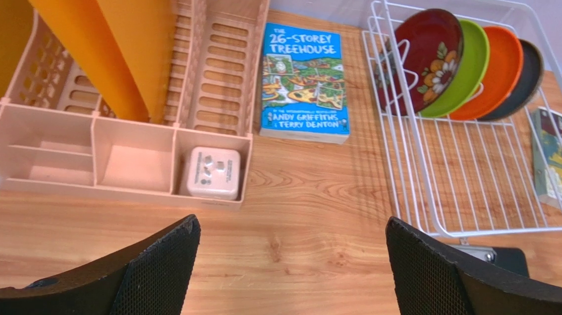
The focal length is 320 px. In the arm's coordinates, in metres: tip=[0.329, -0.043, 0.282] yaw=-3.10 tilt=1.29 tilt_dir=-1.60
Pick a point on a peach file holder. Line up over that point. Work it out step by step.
Peach file holder: at (21, 150)
Where the gripper would land: (238, 280)
Offset right in the picture: about -0.239 m
Offset up in the picture: about 0.114 m
Picture right, in the arm's axes = (cos(yaw), sin(yaw)) = (cos(-3.10), sin(-3.10)) = (-0.999, -0.042)
Picture up, in the arm's axes = (-sin(yaw), cos(yaw)) = (0.042, -0.999)
Move = offset right * picture right + offset up * picture up = -0.239 * (-0.999, -0.042) + 0.114 * (0.042, -0.999) = (0.244, -0.104) m
Goal = tip + move = (0.329, -0.043) + (0.244, -0.104) = (0.573, -0.147) m
Length of the move = sqrt(0.244^2 + (-0.104)^2) = 0.265 m
Lined up to begin with (within 0.02 m)? 0.265 >= 0.02, so no
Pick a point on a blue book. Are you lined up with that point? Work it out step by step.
Blue book: at (305, 112)
Where the gripper would land: (238, 280)
Offset right in the picture: about 0.076 m
Offset up in the picture: about 0.239 m
Picture right, in the arm's axes = (cos(yaw), sin(yaw)) = (cos(-3.10), sin(-3.10)) = (-0.999, -0.042)
Picture up, in the arm's axes = (-sin(yaw), cos(yaw)) = (0.042, -0.999)
Move = offset right * picture right + offset up * picture up = 0.076 * (-0.999, -0.042) + 0.239 * (0.042, -0.999) = (-0.066, -0.242) m
Goal = tip + move = (0.329, -0.043) + (-0.066, -0.242) = (0.263, -0.285) m
Length of the move = sqrt((-0.066)^2 + (-0.242)^2) = 0.251 m
Lined up (within 0.02 m)? 0.251 >= 0.02, so no
